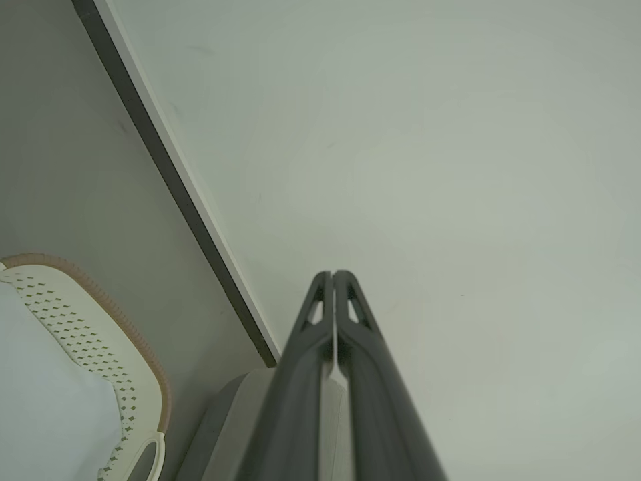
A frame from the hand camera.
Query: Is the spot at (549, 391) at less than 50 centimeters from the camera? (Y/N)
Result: N
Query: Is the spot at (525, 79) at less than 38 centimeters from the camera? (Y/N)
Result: N
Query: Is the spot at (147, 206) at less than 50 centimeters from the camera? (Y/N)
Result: N
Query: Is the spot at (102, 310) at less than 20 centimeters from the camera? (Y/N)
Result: N
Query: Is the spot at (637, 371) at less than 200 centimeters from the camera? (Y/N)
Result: Y
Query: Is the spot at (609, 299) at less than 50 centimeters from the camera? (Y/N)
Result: N
